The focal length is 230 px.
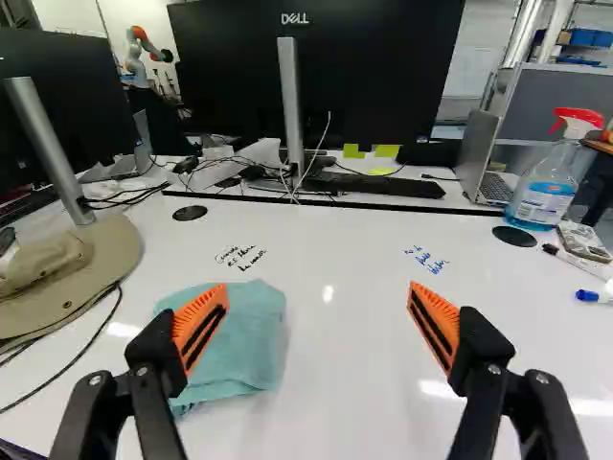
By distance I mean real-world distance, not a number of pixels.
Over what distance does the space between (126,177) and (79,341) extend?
2.965 ft

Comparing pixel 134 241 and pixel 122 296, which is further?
pixel 134 241

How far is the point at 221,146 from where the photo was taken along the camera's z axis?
0.855m

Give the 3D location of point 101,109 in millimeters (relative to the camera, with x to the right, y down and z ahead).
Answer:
(-664, -400, 691)

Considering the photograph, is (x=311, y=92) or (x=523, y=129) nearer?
(x=311, y=92)

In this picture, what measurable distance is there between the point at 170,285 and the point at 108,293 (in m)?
0.095

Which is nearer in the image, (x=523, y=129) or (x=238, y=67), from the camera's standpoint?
(x=238, y=67)

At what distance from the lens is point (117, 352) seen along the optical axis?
295 mm

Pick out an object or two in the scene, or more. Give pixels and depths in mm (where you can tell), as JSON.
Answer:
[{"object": "tan hat", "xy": [72, 269], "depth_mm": 380}, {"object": "laptop", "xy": [479, 163], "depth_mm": 625}, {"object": "small box", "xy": [583, 241]}, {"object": "crumpled teal-green towel", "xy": [235, 335], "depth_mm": 257}, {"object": "spray bottle", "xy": [551, 176], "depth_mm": 487}]

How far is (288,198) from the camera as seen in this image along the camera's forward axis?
0.684 meters

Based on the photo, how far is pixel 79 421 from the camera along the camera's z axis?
8.4 cm

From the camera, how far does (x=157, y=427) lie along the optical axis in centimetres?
8.4

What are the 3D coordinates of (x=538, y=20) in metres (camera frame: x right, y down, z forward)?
(2.010, -1.962, 1.922)

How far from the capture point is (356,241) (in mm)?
510

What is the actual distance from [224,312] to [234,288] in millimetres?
143

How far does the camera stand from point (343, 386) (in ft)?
0.873

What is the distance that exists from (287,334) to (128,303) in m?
0.266

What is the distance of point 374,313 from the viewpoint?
351 millimetres
